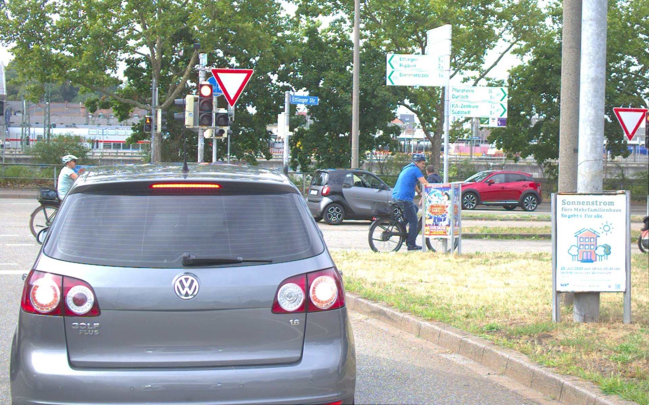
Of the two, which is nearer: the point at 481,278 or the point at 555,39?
the point at 481,278

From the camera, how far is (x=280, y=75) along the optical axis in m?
46.5

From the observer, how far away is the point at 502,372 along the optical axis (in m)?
8.72

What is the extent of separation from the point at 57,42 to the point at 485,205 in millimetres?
17256

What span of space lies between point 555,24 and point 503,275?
31.6 m

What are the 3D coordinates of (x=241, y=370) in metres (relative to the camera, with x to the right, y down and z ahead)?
(-0.37, 0.80, 5.39)

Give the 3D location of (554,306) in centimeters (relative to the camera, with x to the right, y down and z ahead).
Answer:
(235, 109, 1176)

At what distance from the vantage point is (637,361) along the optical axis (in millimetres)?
8192

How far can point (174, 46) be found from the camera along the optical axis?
46.0m

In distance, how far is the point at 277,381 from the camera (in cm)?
537

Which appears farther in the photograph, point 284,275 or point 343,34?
point 343,34

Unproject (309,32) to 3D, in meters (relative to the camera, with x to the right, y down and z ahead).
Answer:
(-0.56, -7.16, 50.11)

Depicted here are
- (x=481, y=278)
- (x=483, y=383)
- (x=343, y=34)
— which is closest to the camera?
(x=483, y=383)

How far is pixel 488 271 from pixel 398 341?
5.99 meters

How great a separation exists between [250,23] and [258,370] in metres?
37.3

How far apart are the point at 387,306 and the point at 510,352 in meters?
3.11

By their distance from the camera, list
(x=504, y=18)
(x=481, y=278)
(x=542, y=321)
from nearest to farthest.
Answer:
(x=542, y=321) → (x=481, y=278) → (x=504, y=18)

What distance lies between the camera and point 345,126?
46.8 metres

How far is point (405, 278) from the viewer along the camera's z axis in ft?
48.5

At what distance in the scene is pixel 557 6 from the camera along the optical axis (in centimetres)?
4746

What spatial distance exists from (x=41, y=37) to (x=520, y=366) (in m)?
36.9

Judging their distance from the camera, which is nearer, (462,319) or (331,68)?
(462,319)

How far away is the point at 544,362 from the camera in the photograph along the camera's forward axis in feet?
27.6
